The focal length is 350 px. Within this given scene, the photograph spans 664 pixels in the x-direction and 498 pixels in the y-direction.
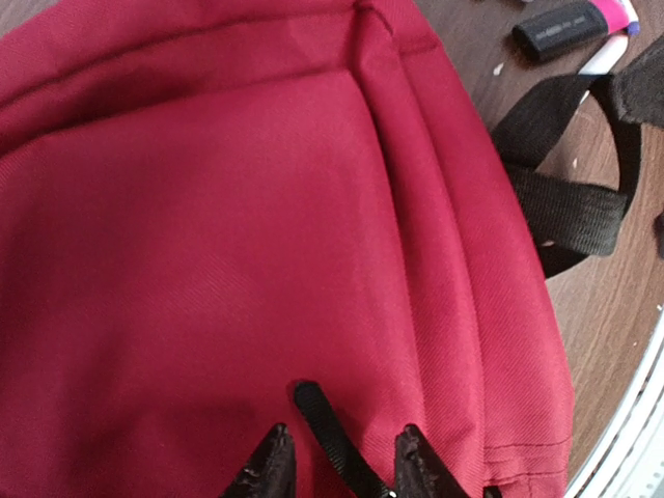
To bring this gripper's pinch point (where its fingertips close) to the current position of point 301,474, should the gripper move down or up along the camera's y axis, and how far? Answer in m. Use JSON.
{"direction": "down", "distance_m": 0.019}

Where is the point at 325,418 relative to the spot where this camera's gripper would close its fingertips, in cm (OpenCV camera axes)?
(-0.6, -0.3, 0.9)

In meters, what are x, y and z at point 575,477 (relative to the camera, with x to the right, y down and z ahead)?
(0.153, 0.143, 0.162)

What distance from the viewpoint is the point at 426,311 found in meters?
0.110

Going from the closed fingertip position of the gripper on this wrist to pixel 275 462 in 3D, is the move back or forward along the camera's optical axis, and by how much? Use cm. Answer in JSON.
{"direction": "back", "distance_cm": 2.0}

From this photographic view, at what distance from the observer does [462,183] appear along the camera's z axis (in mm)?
107

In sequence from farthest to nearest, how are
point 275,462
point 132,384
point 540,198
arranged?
point 540,198 → point 132,384 → point 275,462

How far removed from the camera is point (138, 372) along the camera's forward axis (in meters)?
0.095

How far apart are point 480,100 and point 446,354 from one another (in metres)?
0.121

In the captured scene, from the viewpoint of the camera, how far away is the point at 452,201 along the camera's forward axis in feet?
0.355

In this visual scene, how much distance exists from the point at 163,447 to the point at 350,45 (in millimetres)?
150

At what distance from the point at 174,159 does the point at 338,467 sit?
108 millimetres

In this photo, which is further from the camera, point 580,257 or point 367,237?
point 580,257

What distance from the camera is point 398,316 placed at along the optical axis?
106 mm

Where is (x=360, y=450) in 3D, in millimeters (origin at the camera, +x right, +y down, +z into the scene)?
(6, 63, 104)

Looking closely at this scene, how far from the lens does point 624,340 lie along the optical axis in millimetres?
161

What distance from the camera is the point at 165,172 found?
9.6 centimetres

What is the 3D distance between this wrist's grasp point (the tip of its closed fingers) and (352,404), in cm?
1.4

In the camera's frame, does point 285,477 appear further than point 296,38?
No

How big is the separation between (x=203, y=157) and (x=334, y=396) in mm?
84

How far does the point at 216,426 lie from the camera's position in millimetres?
99

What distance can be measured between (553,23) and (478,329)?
172 millimetres

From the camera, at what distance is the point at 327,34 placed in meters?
0.106

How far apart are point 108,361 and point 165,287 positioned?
3.3cm

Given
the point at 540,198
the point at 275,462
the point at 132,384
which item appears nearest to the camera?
the point at 275,462

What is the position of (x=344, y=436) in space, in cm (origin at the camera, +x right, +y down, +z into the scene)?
(0.1, 5.6, 10.1)
